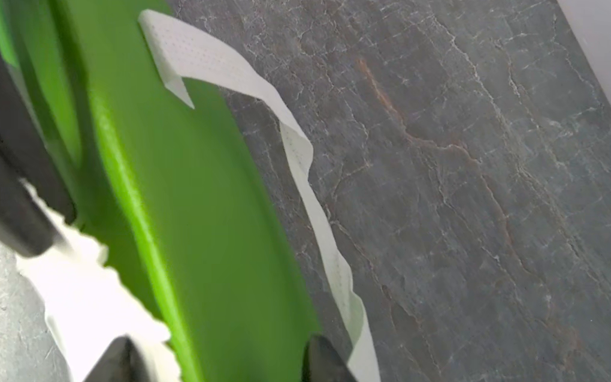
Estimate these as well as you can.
[request] Tell me: the spot at x=320, y=357 or the spot at x=518, y=257, which is nearer the camera?
[reply] The spot at x=320, y=357
[request] From where this photo was taken, how far away is the spot at x=427, y=116, in centimetres?
[reply] 35.9 centimeters
[request] i need the depth for the spot at x=289, y=20
Answer in centimetres.
[reply] 35.3 centimeters
[request] Report the depth value at the spot at x=608, y=70. Answer in centimetres.
[reply] 38.9 centimeters
[request] How much distance separates the camera from the spot at x=74, y=120, in centimetres?
[reply] 8.4 centimeters
[request] Length of the straight line joining the spot at x=289, y=20 and the spot at x=608, y=70, in centimetres?
[reply] 26.5 centimeters
